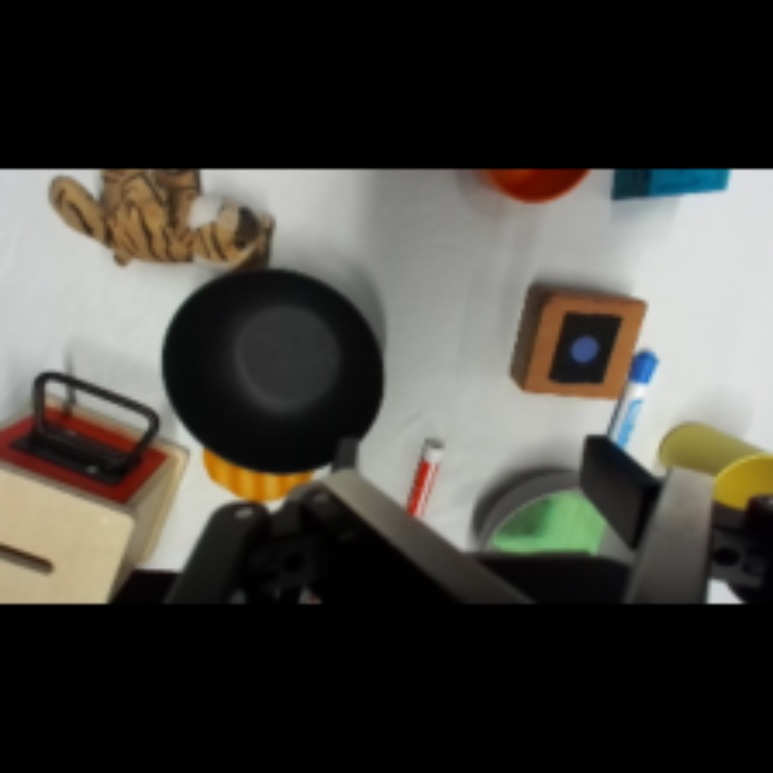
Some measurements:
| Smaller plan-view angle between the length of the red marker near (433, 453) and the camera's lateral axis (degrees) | 80 |
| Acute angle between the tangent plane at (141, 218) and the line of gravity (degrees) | 68 |
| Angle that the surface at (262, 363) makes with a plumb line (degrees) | 88 |
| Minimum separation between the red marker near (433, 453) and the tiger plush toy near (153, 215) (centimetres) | 22 |
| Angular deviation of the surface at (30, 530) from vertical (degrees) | 88 |
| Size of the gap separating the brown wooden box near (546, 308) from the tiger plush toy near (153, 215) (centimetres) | 22 |
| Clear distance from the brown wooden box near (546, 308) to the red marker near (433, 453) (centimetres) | 10 |
